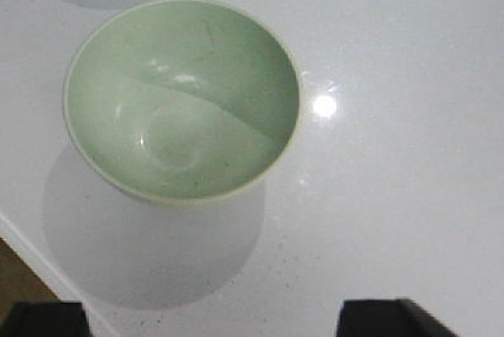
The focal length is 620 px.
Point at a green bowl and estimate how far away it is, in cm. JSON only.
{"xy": [182, 89], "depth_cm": 39.7}
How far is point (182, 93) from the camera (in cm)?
39.6
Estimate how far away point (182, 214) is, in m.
0.380
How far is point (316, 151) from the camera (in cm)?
39.9
